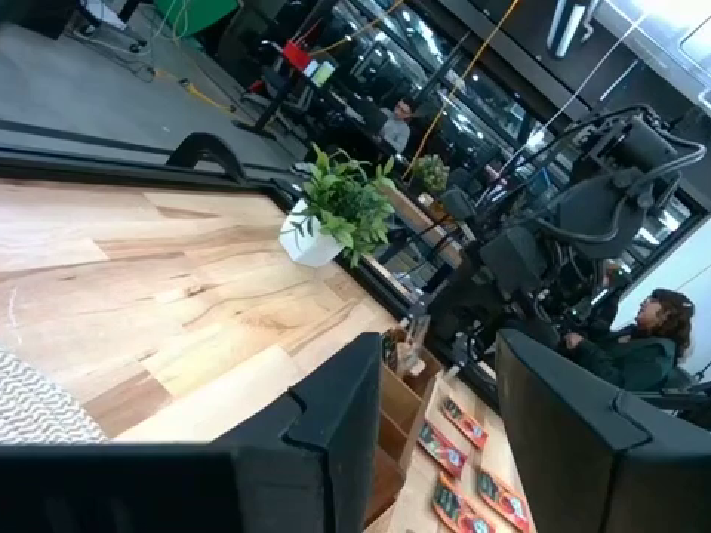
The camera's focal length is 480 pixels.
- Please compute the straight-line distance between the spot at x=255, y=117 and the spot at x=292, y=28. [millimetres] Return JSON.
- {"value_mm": 800}
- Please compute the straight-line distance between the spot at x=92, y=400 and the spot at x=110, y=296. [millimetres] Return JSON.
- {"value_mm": 100}
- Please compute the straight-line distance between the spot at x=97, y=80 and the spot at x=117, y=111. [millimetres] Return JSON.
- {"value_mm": 352}
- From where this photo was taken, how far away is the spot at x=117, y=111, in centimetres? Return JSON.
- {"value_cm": 303.1}
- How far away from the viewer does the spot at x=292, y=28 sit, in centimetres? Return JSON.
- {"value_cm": 405.1}
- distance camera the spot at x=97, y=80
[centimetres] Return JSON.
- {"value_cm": 318.8}
